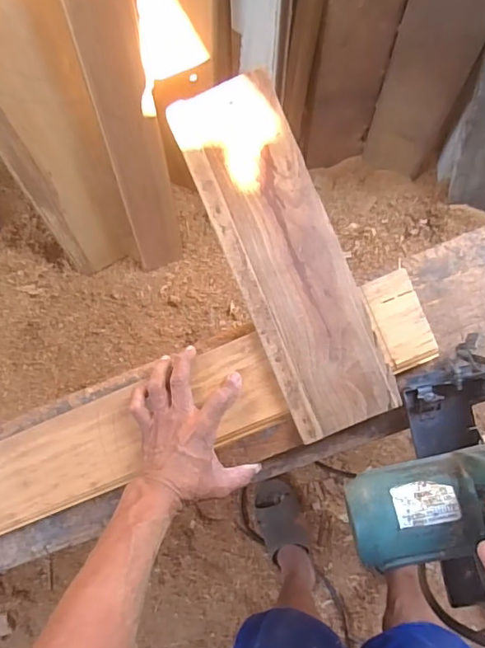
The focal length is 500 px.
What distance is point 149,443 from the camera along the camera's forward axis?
0.538 metres

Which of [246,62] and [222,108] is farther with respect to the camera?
[246,62]

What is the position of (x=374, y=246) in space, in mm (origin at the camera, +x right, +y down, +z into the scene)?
(273, -155, 1052)

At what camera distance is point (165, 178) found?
86.2 cm

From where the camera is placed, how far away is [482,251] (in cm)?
56.8

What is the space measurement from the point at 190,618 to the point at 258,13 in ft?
4.032

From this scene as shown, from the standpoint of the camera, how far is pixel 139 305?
102.2cm

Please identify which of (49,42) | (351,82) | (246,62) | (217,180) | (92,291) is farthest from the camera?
(92,291)

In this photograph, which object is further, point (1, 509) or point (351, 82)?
point (351, 82)

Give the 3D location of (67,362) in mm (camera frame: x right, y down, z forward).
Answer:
(-340, 77, 973)

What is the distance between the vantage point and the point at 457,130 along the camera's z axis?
907mm

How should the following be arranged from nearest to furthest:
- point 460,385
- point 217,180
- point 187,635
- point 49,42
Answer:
point 460,385
point 217,180
point 49,42
point 187,635

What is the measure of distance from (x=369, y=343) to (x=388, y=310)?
0.042m

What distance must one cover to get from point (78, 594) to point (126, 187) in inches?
25.27

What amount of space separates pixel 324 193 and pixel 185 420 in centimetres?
68.0

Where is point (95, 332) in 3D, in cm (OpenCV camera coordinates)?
(-28.7, 2.0, 99.1)

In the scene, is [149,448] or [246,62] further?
[246,62]

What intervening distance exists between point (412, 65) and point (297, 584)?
956 millimetres

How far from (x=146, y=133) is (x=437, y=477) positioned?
0.628 meters

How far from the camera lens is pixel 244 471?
544mm

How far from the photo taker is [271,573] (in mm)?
1166

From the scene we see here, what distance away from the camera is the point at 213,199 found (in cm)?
56.7

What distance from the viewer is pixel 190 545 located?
46.97 inches
